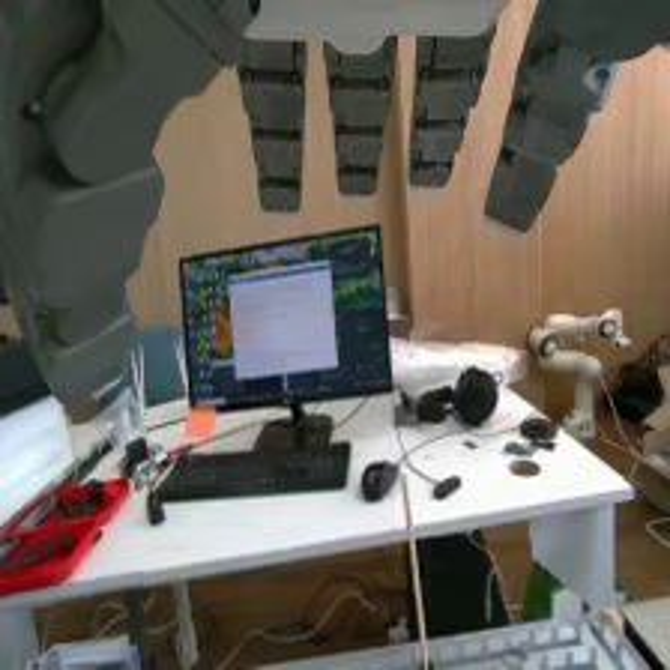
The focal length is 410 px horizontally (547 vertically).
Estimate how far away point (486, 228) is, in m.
2.559
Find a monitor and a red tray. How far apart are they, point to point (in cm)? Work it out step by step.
Monitor: at (285, 318), depth ≈ 108.1 cm
Red tray: at (52, 554), depth ≈ 76.9 cm
Offset across the image ≈ 53.0 cm
Depth offset = 108.1 - 76.9 = 31.2 cm
Straight-line distance = √(offset across the image² + depth offset²) = √(53.0² + 31.2²) = 61.5 cm
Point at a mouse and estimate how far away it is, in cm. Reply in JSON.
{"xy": [381, 480], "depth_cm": 81.9}
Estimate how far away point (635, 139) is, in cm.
260.7
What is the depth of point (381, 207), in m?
2.718
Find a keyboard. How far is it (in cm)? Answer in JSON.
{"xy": [255, 474], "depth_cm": 93.7}
